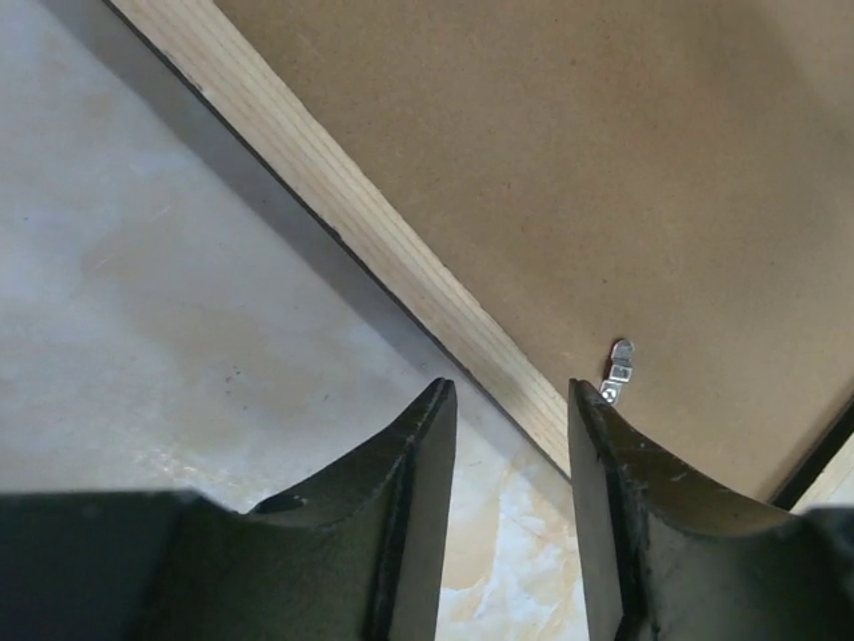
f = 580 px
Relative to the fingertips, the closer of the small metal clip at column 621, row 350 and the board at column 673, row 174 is the small metal clip.
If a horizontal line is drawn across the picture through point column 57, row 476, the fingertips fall above it.
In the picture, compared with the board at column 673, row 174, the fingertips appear lower.
